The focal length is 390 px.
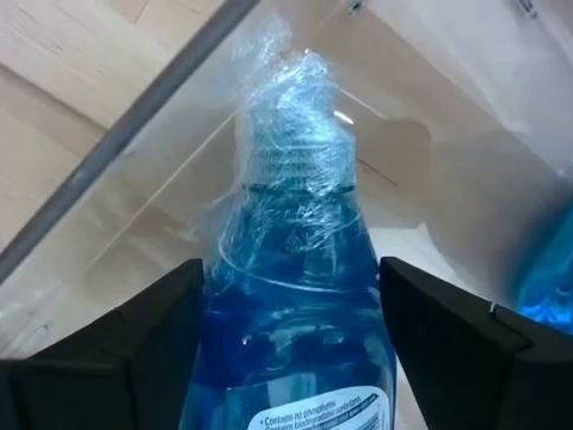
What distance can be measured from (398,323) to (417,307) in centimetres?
1.1

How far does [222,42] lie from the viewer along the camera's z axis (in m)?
0.110

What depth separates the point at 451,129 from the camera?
0.124 meters

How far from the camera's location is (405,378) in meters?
0.152

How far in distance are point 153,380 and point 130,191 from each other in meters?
0.070

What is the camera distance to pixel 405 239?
0.134m

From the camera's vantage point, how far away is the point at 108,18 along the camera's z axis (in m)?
0.105

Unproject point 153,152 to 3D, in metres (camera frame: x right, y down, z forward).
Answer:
(-0.041, -0.019, 0.117)

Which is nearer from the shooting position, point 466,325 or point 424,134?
point 466,325

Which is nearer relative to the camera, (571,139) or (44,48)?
(44,48)

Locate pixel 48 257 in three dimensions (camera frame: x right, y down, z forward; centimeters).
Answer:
(-8.0, 1.4, 12.5)

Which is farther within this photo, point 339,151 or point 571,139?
point 571,139

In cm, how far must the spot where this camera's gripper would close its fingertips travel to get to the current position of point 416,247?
4.8

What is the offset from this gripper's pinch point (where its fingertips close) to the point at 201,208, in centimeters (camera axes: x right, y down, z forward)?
(-3.1, -2.0, 1.5)

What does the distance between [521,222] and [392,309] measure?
0.068 metres

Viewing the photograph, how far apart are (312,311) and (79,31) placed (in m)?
0.099

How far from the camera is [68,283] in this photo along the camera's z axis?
12.9 cm

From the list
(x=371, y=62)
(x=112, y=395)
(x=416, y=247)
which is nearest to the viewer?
(x=112, y=395)

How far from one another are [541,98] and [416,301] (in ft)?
0.271

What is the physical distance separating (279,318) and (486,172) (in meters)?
0.085

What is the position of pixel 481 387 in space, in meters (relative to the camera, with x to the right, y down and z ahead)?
(0.033, 0.029, 0.068)

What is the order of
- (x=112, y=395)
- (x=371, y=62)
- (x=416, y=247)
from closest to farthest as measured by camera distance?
(x=112, y=395)
(x=371, y=62)
(x=416, y=247)

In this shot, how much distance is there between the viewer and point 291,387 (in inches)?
3.49

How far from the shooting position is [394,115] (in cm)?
12.1

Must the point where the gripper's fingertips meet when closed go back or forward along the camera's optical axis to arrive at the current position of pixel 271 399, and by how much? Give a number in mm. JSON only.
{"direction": "back", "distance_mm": 22}

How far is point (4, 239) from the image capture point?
0.122m

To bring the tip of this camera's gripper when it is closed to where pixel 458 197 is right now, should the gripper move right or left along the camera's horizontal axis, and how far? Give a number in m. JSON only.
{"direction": "right", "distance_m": 0.053}
